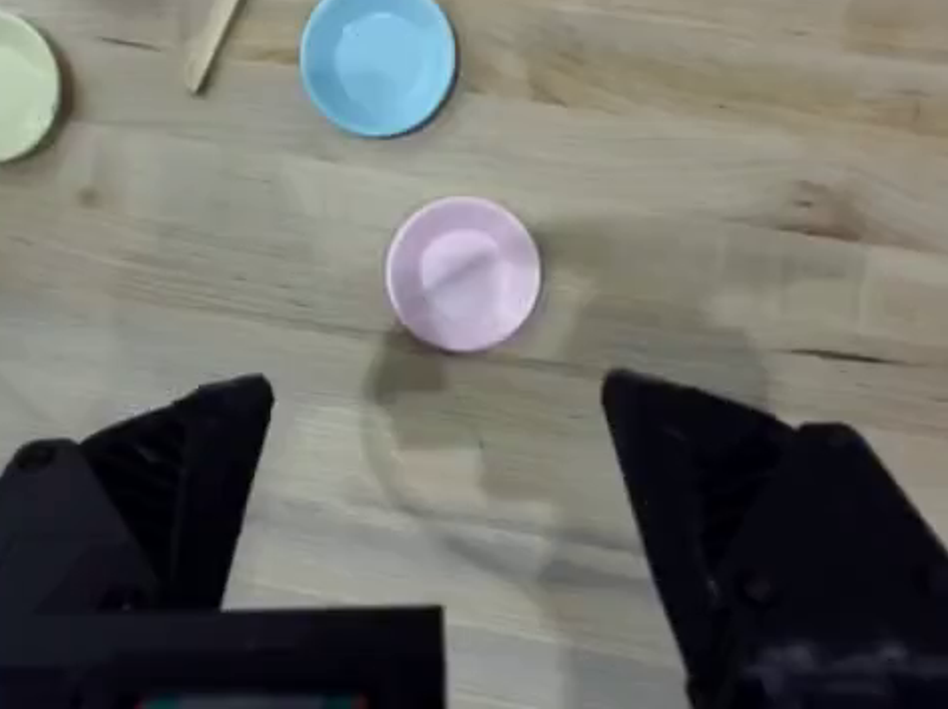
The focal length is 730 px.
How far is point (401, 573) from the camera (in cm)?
40.1
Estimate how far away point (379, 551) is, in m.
0.401
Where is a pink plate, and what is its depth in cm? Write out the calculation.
Position in the image: (465, 267)
Edge pixels: (463, 197), (463, 351)
Span in the image = 351 − 197 = 154 px
Real span ≈ 7.8 cm
Distance from the camera = focal length × real span ÷ span in the image = 730 × 7.8 ÷ 154 = 37.0 cm
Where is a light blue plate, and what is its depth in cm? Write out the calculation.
Position in the image: (379, 61)
Edge pixels: (301, 63), (455, 63)
Span in the image = 455 − 301 = 154 px
Real span ≈ 7.8 cm
Distance from the camera = focal length × real span ÷ span in the image = 730 × 7.8 ÷ 154 = 37.0 cm
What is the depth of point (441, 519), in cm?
39.7
